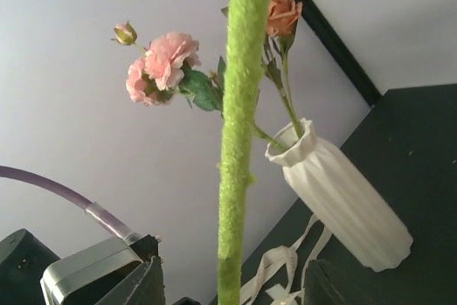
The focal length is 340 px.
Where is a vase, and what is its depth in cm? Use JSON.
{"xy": [318, 171], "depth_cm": 40.8}
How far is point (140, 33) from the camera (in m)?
0.665
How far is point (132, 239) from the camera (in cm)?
19.3
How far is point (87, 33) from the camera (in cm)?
63.3
